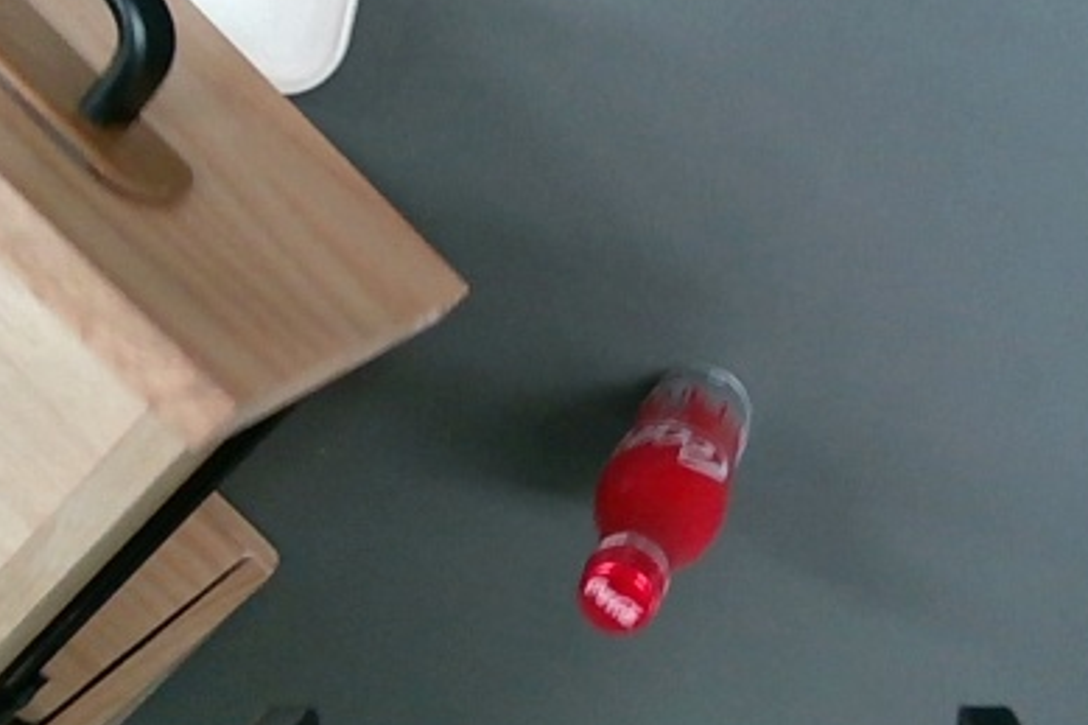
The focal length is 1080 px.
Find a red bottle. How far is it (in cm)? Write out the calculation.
Position in the image: (667, 482)
Edges: (603, 480), (723, 520)
Apparent size = √((723 - 603)² + (520 - 480)²) = 126 px
Actual size ≈ 4.9 cm
Depth = focal length · actual size / apparent size = 1080 · 4.9 / 126 = 42.0 cm
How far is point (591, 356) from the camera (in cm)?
53.6
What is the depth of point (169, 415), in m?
0.163
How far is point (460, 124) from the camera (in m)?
0.511
